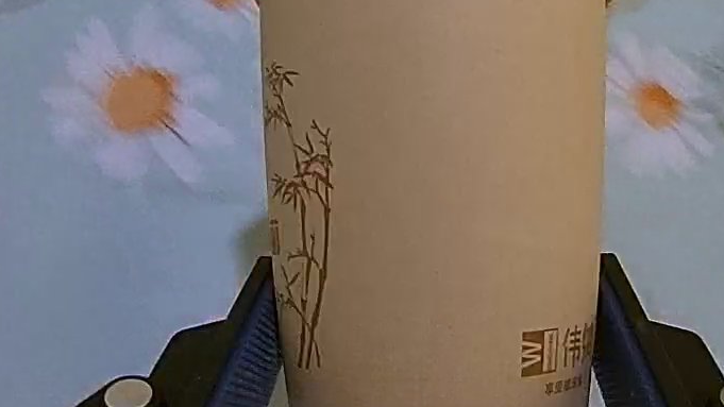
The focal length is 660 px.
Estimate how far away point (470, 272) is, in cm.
9.0
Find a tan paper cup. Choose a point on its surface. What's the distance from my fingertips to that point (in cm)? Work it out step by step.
Where the fingertips would meet: at (441, 278), depth ≈ 13.1 cm
Tan paper cup: at (428, 32), depth ≈ 9.2 cm
Forward = object depth − fingertip depth = 9.2 − 13.1 = -3.9 cm
Right of the fingertips ≈ -0.2 cm
Down from the fingertips ≈ -4.5 cm
Total distance = √(forward² + right² + down²) = √((-3.9)² + (-0.2)² + (-4.5)²) = 6.0 cm
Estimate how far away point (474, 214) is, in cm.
9.1
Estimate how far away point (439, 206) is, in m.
0.091
